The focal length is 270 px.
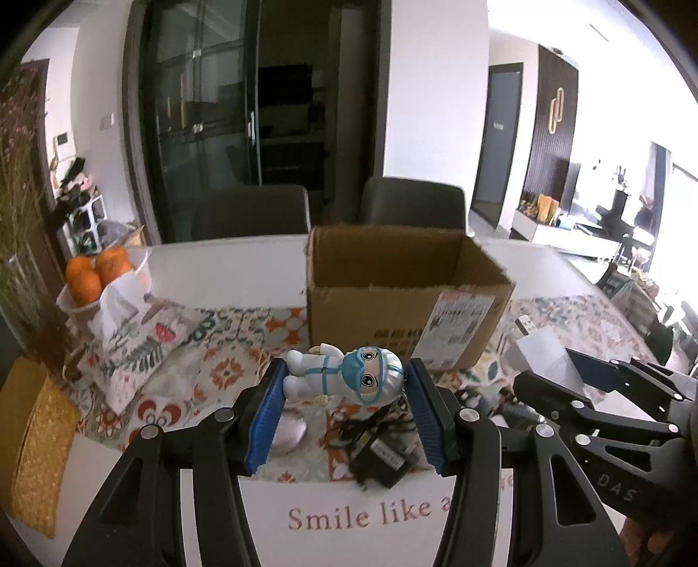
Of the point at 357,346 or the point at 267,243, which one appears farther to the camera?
the point at 267,243

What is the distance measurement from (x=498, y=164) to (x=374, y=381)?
4.125 metres

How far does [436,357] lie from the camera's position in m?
0.326

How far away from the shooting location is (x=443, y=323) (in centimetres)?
28.5

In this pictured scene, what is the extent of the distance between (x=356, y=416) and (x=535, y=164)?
3.031 metres

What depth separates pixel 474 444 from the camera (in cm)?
6.1

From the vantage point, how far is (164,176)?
1.320 meters

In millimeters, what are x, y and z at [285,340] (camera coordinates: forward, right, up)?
(402, -93, -68)

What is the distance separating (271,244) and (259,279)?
15.8 centimetres

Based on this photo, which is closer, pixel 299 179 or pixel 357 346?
pixel 357 346

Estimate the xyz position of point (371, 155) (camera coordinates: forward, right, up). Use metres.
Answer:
(1.363, 0.147, 0.797)

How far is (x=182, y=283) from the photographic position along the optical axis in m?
0.514

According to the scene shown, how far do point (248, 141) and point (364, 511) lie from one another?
164.3cm

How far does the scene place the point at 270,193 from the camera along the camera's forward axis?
0.700 m

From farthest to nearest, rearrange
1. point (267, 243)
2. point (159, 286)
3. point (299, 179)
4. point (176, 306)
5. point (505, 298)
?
point (299, 179), point (267, 243), point (159, 286), point (176, 306), point (505, 298)

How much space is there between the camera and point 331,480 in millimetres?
239

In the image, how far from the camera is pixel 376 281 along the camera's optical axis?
418mm
